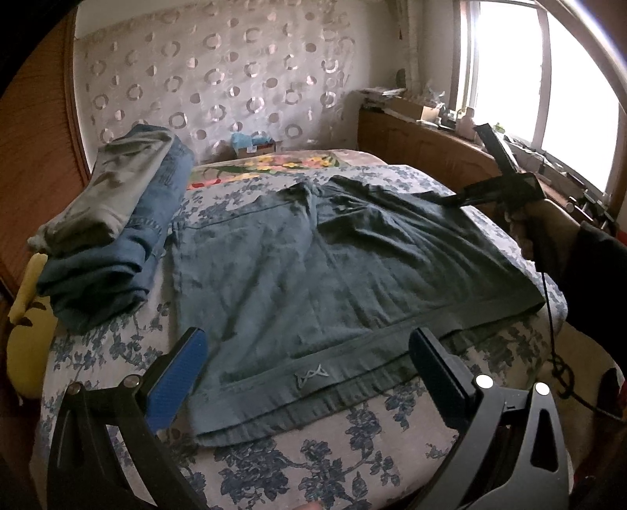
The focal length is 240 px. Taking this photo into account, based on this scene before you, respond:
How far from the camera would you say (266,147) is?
1675 mm

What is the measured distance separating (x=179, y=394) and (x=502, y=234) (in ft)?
1.543

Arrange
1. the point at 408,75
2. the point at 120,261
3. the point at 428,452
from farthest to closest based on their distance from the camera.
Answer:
the point at 408,75 → the point at 120,261 → the point at 428,452

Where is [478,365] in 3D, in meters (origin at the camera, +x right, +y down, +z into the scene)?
(0.148, 0.087, 0.158)

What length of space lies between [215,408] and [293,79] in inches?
81.74

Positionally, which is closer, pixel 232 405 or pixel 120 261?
pixel 232 405

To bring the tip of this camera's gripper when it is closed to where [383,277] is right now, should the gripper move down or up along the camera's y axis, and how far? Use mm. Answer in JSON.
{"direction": "up", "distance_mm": 23}

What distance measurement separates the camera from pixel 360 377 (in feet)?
0.520

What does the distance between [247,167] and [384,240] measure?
42.15 inches

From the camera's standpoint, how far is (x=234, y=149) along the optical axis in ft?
5.485

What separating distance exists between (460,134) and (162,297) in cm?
186.1

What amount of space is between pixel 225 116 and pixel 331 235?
1828 mm

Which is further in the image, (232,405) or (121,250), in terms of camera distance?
(121,250)

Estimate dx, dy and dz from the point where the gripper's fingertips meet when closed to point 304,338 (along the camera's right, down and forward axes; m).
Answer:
(-0.002, 0.021, 0.048)

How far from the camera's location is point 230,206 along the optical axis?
345mm

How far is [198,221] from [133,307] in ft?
0.528

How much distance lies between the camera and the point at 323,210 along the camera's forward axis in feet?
1.057

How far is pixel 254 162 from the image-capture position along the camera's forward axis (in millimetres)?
1209

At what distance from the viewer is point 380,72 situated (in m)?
1.616

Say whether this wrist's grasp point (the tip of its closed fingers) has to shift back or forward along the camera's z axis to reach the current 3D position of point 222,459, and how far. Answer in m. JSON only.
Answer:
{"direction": "back", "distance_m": 0.020}

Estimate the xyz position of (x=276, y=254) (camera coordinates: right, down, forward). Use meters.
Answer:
(-0.033, -0.011, 0.257)

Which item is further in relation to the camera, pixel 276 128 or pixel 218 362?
pixel 276 128

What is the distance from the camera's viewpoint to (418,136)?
137.2 centimetres

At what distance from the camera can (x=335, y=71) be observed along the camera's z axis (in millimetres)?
1523

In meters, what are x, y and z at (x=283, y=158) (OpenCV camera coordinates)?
(-0.137, -0.592, 1.263)

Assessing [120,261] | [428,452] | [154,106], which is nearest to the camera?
[428,452]

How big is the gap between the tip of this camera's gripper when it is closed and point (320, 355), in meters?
0.050
